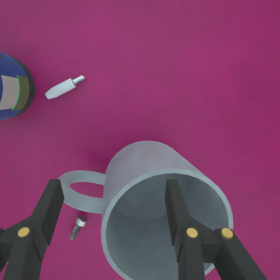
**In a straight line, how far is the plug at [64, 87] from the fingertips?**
The distance from the fingertips to the plug at [64, 87] is 4.1 inches.

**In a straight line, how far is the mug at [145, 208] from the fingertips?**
The distance from the fingertips to the mug at [145, 208] is 4.0 inches.

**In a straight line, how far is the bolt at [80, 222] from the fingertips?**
The distance from the fingertips to the bolt at [80, 222] is 4.0 inches.

